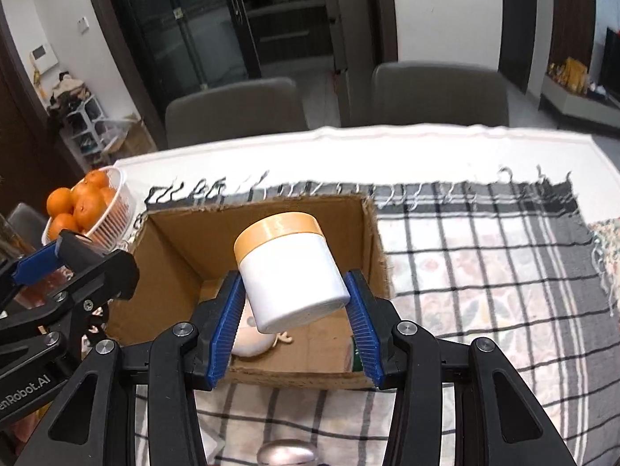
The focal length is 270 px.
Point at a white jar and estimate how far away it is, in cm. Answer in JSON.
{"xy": [290, 274], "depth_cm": 9.6}
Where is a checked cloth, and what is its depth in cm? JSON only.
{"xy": [497, 262], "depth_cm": 29.8}
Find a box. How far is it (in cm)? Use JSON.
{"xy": [182, 250], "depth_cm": 31.4}
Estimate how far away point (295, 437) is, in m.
0.216
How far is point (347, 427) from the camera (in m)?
0.215
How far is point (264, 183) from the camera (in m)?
0.501
